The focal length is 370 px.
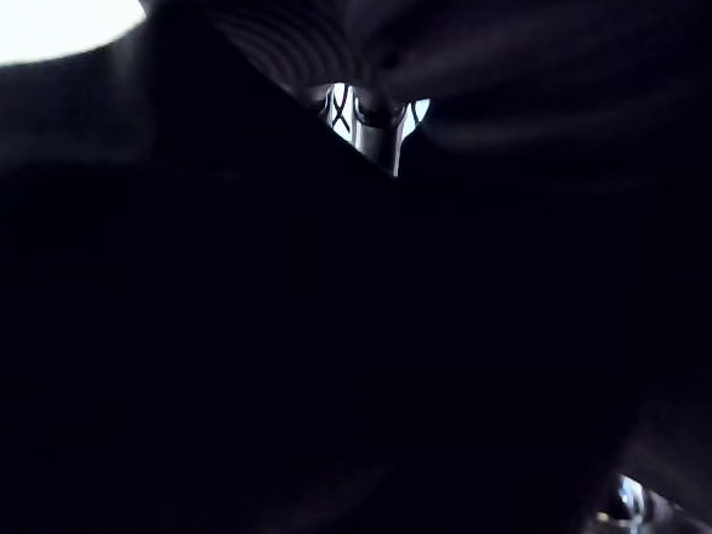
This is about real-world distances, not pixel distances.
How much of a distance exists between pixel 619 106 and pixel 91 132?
76 millimetres

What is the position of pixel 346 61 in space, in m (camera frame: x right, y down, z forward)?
(-0.002, -0.037, 0.067)

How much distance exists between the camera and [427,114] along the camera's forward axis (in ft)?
0.22

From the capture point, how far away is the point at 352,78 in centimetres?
7.3

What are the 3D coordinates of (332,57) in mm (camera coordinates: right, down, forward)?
(-4, -38, 69)

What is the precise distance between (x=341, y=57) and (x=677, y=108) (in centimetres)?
5.1

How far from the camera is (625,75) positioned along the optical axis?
0.164 feet

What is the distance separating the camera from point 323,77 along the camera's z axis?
7.6 centimetres

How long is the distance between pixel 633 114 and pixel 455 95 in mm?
27

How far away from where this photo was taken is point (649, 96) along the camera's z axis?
0.05m

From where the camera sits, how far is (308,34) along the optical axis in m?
0.07

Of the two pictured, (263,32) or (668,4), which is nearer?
(668,4)

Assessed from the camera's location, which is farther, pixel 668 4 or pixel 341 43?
pixel 341 43

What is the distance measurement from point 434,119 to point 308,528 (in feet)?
0.21

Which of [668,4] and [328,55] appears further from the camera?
[328,55]

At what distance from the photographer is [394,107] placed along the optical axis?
0.08 m

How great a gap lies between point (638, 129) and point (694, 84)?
0.02 metres

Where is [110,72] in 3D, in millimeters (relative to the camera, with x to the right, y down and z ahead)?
(-33, -27, 53)

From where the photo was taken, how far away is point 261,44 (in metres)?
0.07

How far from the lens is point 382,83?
68mm

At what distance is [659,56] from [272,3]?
0.188 feet
